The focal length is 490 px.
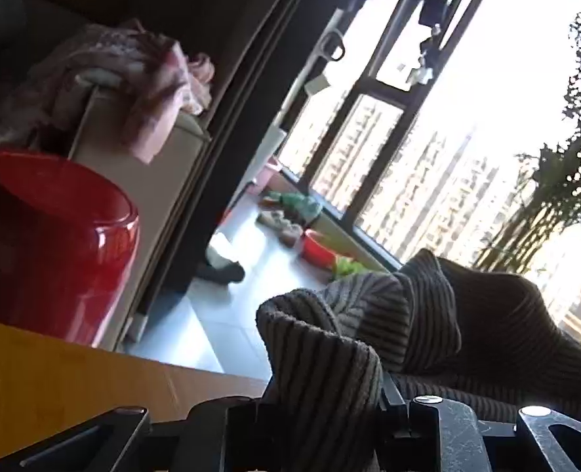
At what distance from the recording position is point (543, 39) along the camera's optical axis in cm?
241.4

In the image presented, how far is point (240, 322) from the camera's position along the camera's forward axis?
175.5 cm

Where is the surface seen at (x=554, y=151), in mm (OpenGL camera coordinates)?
(1166, 391, -1943)

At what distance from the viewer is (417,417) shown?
3.74 inches

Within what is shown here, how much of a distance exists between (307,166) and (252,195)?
52.3cm

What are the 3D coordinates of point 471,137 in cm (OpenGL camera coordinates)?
(105.6, 58.8, -271.5)

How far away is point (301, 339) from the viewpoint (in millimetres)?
103

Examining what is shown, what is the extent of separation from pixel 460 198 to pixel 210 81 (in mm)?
2005

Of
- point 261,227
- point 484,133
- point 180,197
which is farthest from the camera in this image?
point 261,227

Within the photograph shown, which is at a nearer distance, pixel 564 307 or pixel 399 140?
pixel 564 307

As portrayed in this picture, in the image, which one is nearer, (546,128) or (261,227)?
(546,128)

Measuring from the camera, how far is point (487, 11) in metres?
2.791

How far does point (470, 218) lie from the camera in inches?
103.23

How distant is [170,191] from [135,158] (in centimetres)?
10.3

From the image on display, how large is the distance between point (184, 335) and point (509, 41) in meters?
2.503

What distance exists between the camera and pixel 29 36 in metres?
1.120

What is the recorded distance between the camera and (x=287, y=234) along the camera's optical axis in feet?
10.006
